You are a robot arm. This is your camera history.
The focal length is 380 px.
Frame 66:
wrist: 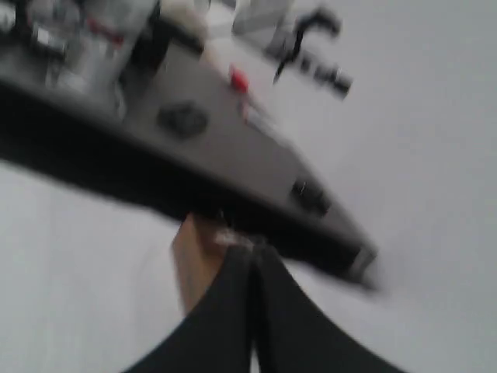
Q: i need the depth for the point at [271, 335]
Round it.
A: approximately 7 cm
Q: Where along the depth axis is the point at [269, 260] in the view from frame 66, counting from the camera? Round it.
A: approximately 11 cm
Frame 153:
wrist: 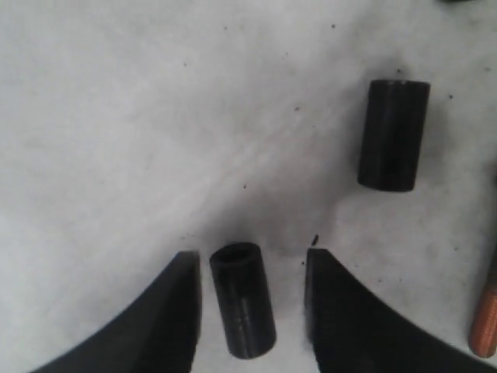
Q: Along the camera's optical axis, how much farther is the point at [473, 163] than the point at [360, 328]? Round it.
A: approximately 5 cm
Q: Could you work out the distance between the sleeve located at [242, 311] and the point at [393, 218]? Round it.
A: approximately 6 cm
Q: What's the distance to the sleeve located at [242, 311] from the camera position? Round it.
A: approximately 12 cm
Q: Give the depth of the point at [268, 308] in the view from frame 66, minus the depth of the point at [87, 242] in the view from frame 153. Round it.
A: -3 cm
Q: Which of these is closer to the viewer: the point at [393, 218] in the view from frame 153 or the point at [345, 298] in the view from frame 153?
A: the point at [345, 298] in the view from frame 153
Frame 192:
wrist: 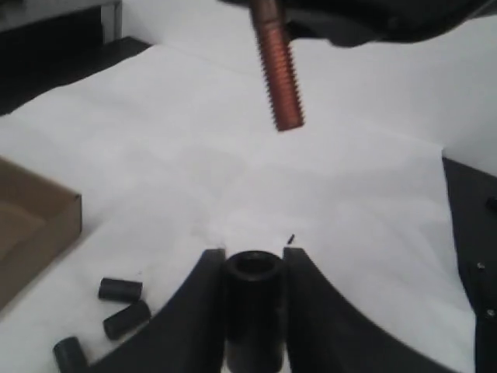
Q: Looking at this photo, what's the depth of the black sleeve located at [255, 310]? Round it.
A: approximately 10 cm
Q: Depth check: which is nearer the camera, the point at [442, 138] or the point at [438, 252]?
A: the point at [438, 252]
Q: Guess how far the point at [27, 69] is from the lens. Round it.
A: approximately 61 cm
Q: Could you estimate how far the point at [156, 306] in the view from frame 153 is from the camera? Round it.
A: approximately 8 cm
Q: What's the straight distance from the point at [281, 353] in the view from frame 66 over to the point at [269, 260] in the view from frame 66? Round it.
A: approximately 4 cm
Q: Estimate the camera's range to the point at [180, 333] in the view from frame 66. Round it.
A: approximately 7 cm
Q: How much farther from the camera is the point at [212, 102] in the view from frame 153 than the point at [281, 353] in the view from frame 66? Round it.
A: 5 cm
